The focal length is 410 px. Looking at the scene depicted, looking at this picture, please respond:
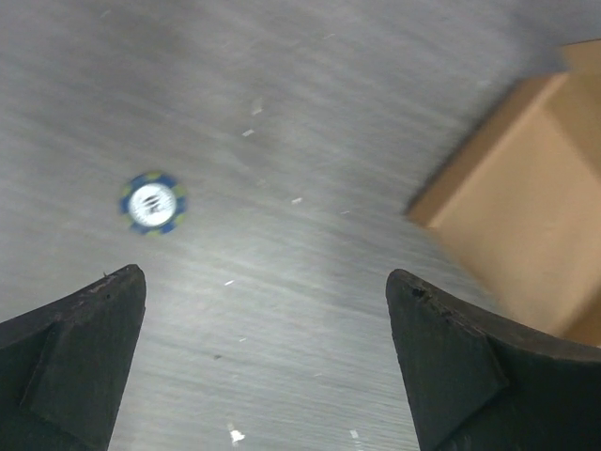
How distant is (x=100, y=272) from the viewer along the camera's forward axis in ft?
0.84

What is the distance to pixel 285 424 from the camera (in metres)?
0.32

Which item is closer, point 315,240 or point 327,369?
point 315,240

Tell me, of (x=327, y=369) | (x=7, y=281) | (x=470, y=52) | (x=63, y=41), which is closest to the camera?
(x=63, y=41)

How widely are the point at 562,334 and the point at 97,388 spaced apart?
390 mm

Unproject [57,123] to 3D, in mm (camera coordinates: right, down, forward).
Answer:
(-143, -60, 229)

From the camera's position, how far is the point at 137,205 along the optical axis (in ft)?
0.82

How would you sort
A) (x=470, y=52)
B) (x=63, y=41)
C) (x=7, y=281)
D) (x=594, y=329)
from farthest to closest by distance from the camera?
(x=594, y=329), (x=470, y=52), (x=7, y=281), (x=63, y=41)

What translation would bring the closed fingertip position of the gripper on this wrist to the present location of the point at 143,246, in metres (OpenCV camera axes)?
(-0.089, -0.005, 0.109)

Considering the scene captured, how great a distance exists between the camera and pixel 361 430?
33.9 cm

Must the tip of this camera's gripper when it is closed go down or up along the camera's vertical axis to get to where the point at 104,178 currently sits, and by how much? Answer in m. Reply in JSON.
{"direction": "up", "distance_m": 0.048}

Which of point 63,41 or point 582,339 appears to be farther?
point 582,339

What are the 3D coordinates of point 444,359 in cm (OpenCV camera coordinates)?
(3.5, 3.2, 10.0)

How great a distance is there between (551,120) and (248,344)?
279mm

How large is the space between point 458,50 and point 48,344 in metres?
0.29

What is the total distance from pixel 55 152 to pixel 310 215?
0.543 feet

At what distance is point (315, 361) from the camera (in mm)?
312

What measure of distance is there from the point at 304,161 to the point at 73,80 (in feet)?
0.49

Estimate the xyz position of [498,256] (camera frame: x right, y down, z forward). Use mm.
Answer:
(155, 24, 331)

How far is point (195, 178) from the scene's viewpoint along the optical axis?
0.26 m

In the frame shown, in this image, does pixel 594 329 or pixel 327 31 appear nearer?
pixel 327 31

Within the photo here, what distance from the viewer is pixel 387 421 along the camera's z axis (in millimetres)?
344

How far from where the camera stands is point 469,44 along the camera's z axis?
0.932ft

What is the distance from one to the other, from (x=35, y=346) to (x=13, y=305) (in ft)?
0.71

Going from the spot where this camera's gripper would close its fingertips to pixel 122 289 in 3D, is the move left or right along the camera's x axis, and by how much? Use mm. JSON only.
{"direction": "left", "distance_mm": 41}

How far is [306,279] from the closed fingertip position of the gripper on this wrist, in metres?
0.15

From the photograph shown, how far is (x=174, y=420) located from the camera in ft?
0.96
